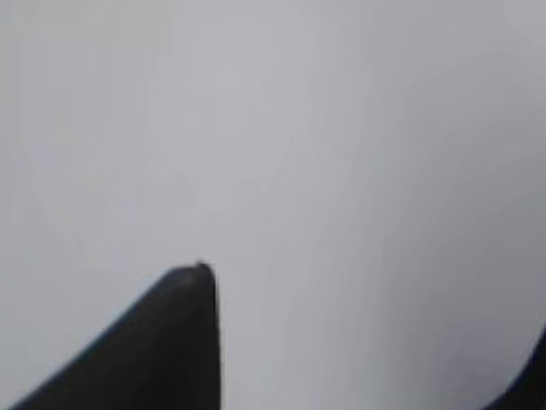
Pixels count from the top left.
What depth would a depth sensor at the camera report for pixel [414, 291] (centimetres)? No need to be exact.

Looks like 34 cm.

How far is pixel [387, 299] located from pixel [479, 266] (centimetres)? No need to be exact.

Just about 3 cm.

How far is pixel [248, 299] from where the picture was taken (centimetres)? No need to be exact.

35 cm, roughly.

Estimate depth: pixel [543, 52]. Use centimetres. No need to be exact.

Approximately 34 cm.

